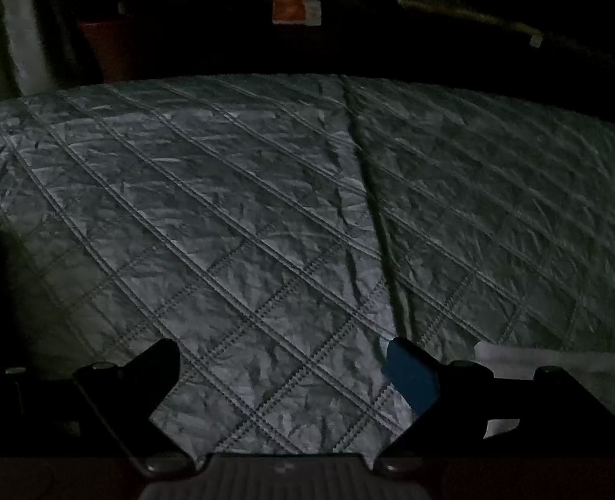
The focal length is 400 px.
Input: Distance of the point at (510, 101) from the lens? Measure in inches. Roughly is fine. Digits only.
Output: 20
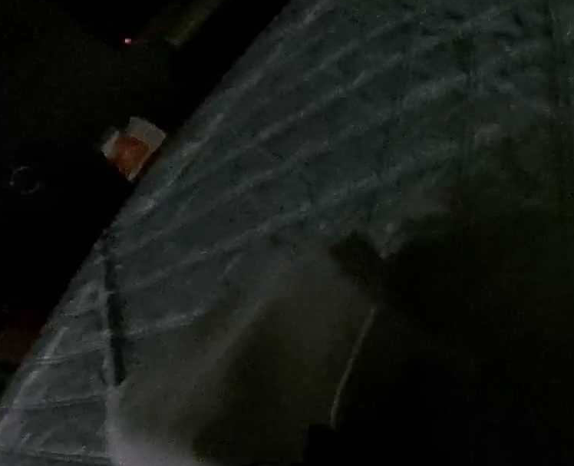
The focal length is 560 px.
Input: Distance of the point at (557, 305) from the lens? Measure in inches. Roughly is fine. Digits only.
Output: 7
